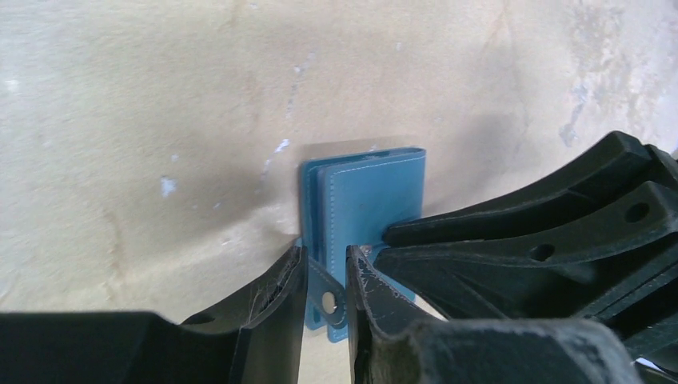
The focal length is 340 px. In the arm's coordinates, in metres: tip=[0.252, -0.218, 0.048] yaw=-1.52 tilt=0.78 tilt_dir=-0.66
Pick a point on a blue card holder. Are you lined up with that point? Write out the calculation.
Blue card holder: pixel (360, 188)
Where the gripper would land if lowered straight down: (287, 225)
Gap right in the image ≈ 0.033 m
Gap up in the image ≈ 0.020 m
Image right, in the arm's axes = (cos(yaw), sin(yaw)) = (cos(-1.52), sin(-1.52)) = (0.051, -0.999)
Image up, in the arm's axes = (-sin(yaw), cos(yaw)) = (0.999, 0.051)
Move = gap right × image right + gap up × image up = 0.033 × (0.051, -0.999) + 0.020 × (0.999, 0.051) = (0.022, -0.032) m
Goal = tip + move = (0.252, -0.218) + (0.022, -0.032) = (0.274, -0.250) m
Length of the move = √(0.022² + (-0.032)²) = 0.039 m
Lined up (within 0.02 m)? 0.039 ≥ 0.02, so no
